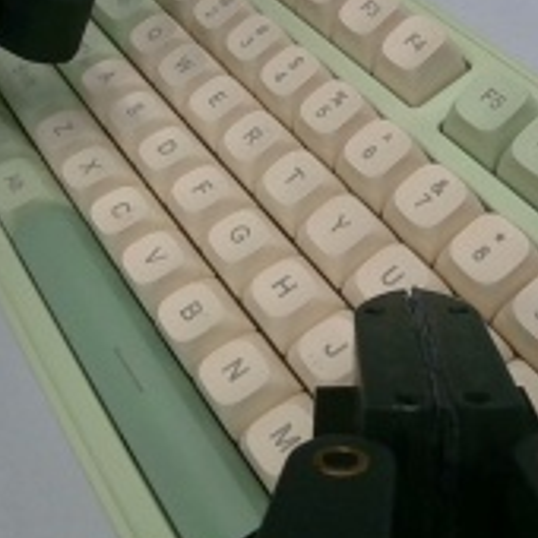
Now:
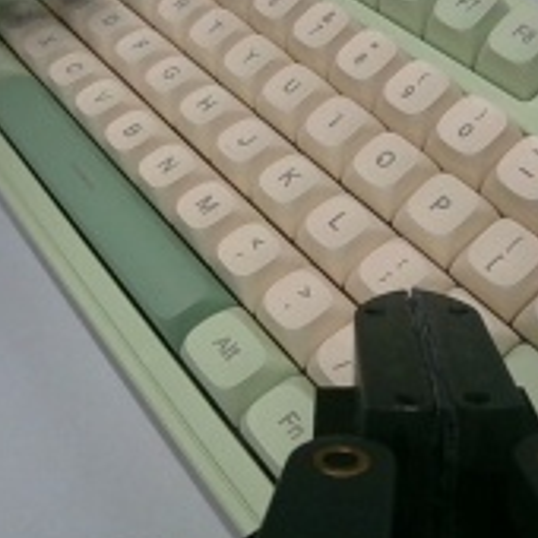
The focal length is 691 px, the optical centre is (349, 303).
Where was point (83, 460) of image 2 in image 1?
out of view
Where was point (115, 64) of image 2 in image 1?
[172, 206]
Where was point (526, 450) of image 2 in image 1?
on the gripper
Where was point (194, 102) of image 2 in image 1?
[271, 281]
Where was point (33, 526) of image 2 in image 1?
out of view
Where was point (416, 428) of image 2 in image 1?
on the gripper
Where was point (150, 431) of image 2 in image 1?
out of view
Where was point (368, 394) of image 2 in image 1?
on the gripper
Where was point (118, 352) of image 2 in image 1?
out of view
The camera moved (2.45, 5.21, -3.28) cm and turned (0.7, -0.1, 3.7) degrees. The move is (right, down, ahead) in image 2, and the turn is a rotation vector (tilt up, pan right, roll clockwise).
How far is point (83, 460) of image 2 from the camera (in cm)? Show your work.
In image 1: out of view, so can't triangulate
Depth by eye: about 17.0 cm
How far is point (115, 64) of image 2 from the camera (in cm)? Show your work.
In image 1: (172, 206)
Lens distortion: small
Corrected for the turn = (172, 206) rotated by (-0.7, 0.1, -3.7) degrees = (168, 226)
Shift in y = 226 - 64 = 162 px
Pixels from centre = 226 - 303 = -77 px
Depth = (focal length * move down - pixels from centre * move ahead) / shift = (691 * 5.21 - (-77) * (-3.28)) / 162 = (3600.11 - 252.56) / 162 = 3347.55 / 162 = 20.7 cm
